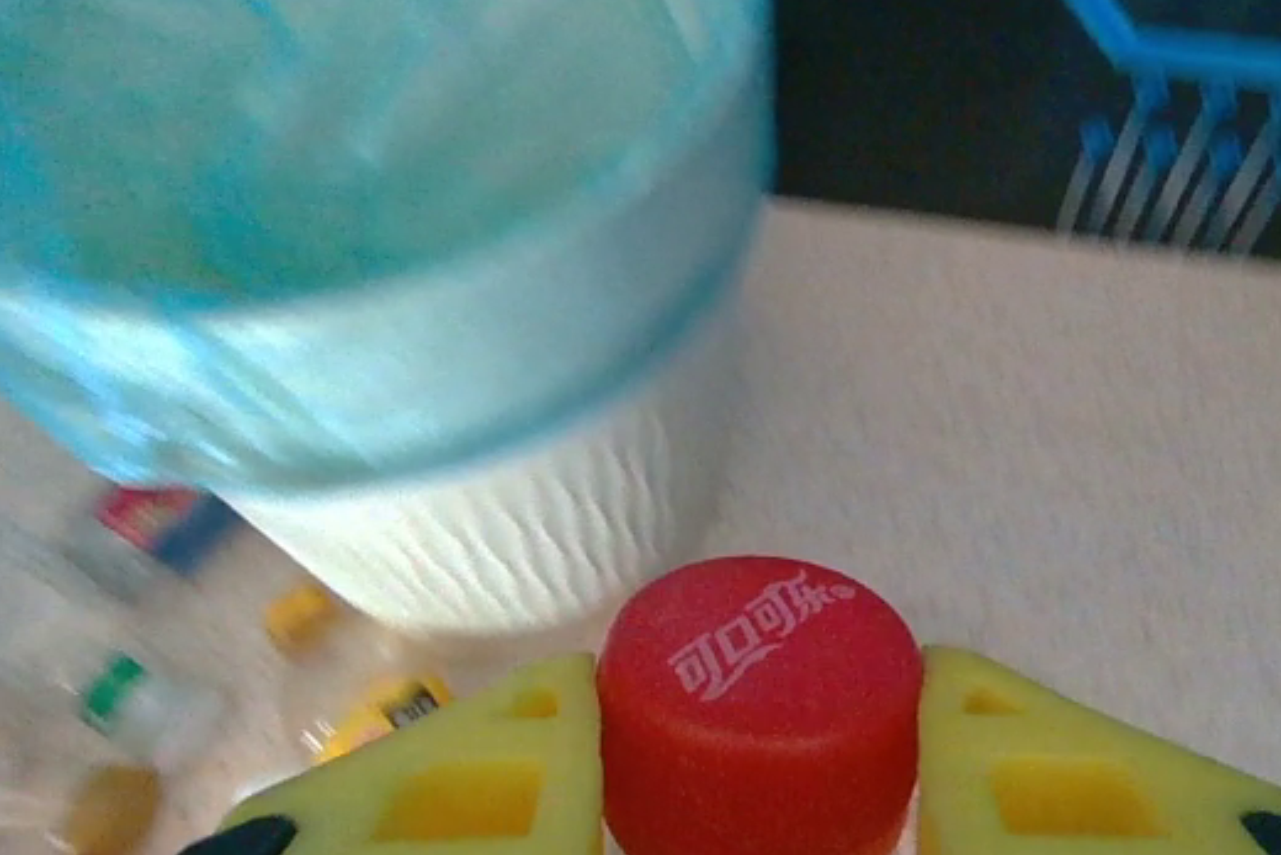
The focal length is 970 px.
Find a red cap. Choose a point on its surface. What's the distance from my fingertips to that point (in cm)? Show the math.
Where the fingertips would meet: pixel (761, 710), depth ≈ 9.3 cm
Red cap: pixel (762, 698), depth ≈ 7.8 cm
Forward = object depth - fingertip depth = 7.8 - 9.3 = -1.5 cm
Right of the fingertips ≈ 0.0 cm
Down from the fingertips ≈ -0.7 cm
Distance = √(forward² + right² + down²) = √((-1.5)² + 0.0² + (-0.7)²) = 1.7 cm
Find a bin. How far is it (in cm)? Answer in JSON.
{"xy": [501, 466], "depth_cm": 30.9}
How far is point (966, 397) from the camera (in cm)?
56.1
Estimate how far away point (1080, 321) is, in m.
0.593
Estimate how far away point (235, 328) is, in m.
0.227
